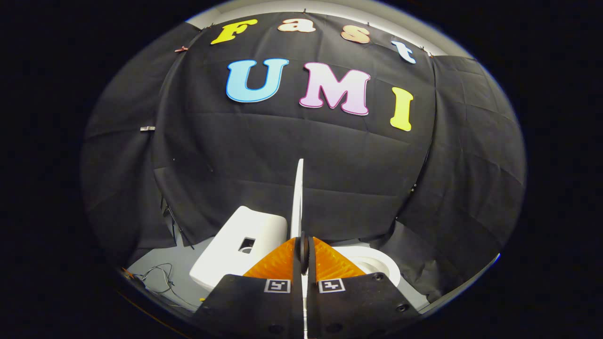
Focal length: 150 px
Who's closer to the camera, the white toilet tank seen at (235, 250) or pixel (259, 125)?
the white toilet tank seen at (235, 250)
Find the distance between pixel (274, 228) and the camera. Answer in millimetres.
477 millimetres
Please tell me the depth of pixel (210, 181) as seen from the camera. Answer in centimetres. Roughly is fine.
86 centimetres
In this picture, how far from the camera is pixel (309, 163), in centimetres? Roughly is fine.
84 centimetres
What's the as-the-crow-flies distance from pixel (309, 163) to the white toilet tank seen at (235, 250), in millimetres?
635 millimetres
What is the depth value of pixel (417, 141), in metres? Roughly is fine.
0.79 metres
